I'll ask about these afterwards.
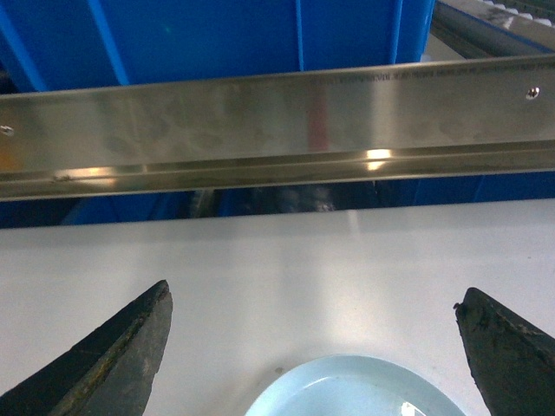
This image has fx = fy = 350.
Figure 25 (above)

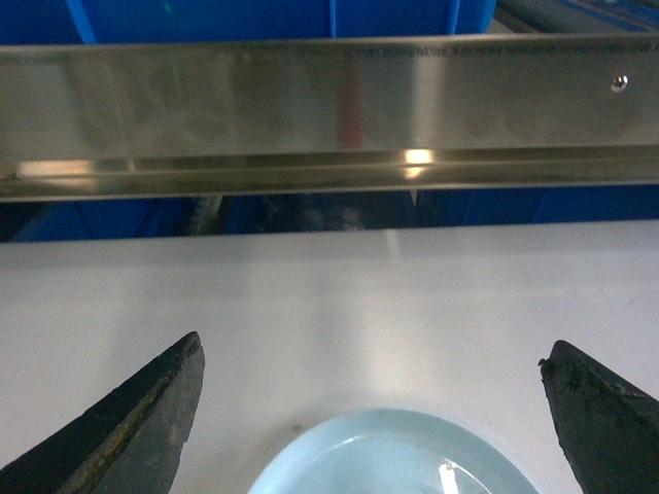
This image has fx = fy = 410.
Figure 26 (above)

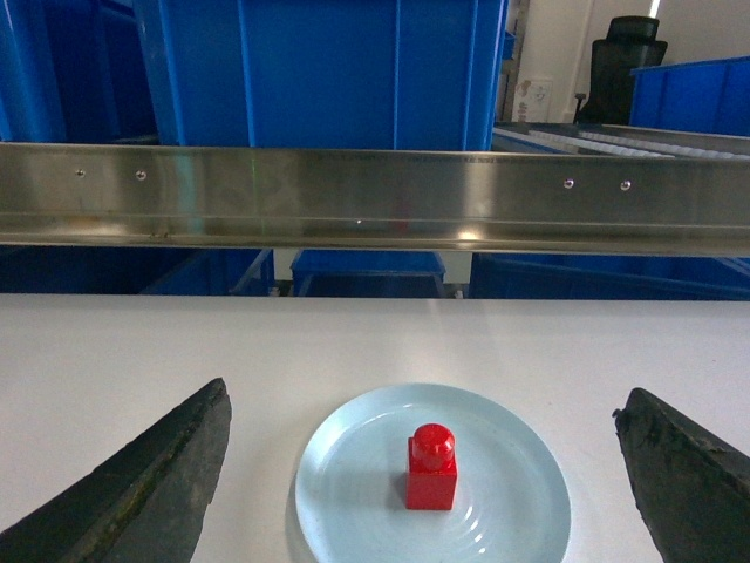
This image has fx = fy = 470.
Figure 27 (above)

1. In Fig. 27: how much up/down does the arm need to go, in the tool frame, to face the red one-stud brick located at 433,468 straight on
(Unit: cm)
17.0cm down.
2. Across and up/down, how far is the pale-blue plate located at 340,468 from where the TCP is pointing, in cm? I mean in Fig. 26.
0.8cm left / 16.1cm down.
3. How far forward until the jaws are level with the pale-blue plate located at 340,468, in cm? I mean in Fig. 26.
6.9cm.
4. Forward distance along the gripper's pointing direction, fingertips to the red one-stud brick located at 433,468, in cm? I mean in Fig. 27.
11.8cm.
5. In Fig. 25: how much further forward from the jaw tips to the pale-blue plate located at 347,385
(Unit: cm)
8.6cm.
